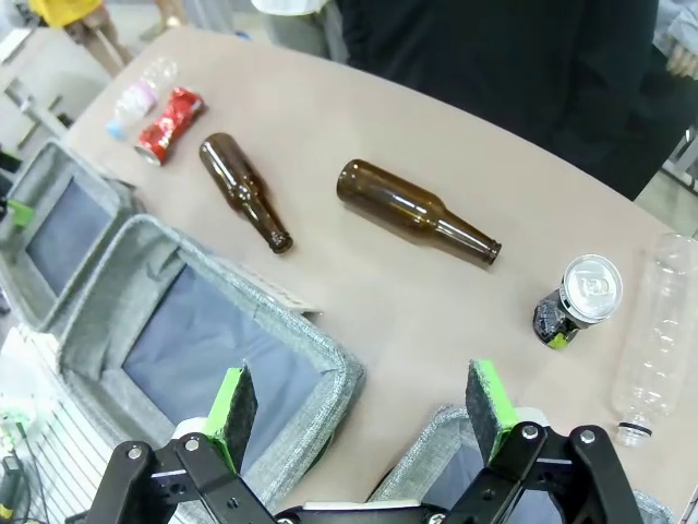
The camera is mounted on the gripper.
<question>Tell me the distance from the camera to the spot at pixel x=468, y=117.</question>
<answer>500mm.</answer>
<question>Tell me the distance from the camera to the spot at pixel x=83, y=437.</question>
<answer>552mm.</answer>
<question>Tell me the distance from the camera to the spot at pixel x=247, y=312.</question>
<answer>426mm.</answer>
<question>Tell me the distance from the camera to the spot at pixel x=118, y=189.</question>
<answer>465mm.</answer>
